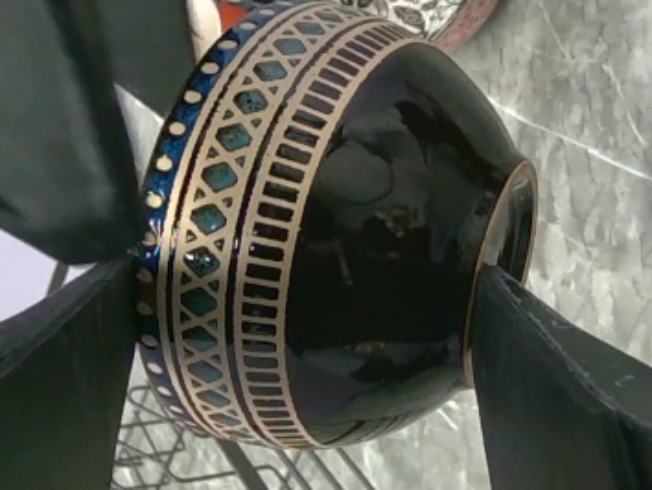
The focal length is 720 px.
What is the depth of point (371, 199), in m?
0.133
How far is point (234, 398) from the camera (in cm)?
14.2
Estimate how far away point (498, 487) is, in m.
0.117
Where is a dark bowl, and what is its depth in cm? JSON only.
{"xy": [325, 209], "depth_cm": 13.0}
